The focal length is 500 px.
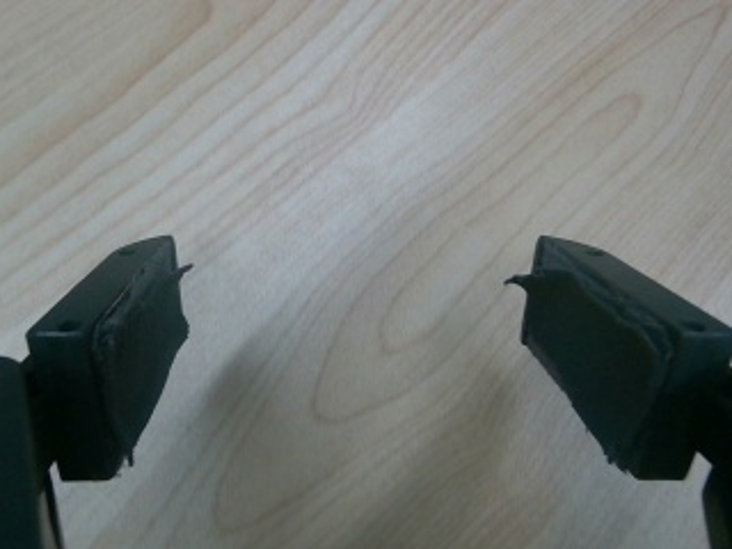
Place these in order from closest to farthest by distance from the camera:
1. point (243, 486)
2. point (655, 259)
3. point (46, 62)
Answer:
point (243, 486)
point (655, 259)
point (46, 62)

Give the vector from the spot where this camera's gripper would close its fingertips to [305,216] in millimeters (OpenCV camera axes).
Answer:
(-15, -17, 19)

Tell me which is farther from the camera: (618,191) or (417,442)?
(618,191)

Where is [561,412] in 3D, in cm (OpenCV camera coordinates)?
(4.3, 3.1, 11.5)

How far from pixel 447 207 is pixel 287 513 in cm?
8.3

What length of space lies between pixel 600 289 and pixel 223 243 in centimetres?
8.7

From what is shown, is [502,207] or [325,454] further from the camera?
[502,207]

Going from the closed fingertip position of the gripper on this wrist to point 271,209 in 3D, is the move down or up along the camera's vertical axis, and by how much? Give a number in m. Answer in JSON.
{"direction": "up", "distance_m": 0.019}

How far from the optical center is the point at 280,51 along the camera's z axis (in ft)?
0.509

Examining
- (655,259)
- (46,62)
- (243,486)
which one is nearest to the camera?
(243,486)

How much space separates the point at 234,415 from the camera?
0.365 ft

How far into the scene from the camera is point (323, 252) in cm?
12.6

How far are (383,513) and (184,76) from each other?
0.136 meters

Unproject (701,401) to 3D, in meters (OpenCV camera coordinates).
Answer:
(0.046, 0.018, 0.073)

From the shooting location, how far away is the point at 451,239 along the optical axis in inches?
5.08

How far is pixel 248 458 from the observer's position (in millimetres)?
108

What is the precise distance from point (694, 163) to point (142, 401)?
0.481 feet

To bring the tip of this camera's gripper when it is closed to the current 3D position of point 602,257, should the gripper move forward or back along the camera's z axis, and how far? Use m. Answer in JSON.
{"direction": "back", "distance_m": 0.022}

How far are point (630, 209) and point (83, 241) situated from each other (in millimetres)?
144

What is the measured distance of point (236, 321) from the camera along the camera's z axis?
0.390ft

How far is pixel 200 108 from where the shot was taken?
14.5 centimetres

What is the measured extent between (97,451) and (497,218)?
10.4cm

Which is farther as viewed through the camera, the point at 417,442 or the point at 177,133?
the point at 177,133

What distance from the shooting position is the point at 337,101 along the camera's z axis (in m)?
0.147

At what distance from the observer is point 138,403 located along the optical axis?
0.076 meters

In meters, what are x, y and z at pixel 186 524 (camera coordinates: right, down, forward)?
(-0.039, 0.054, 0.103)

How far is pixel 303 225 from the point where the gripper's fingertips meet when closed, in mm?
28
